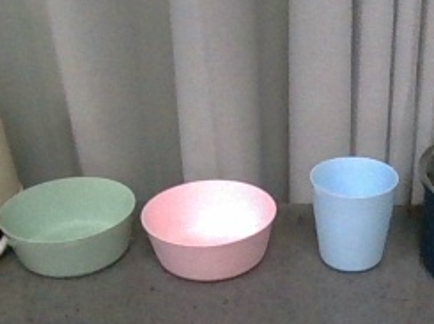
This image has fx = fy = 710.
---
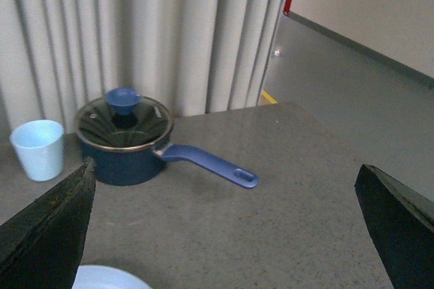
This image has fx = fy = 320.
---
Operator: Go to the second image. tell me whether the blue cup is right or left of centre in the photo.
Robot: left
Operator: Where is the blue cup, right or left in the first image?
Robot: right
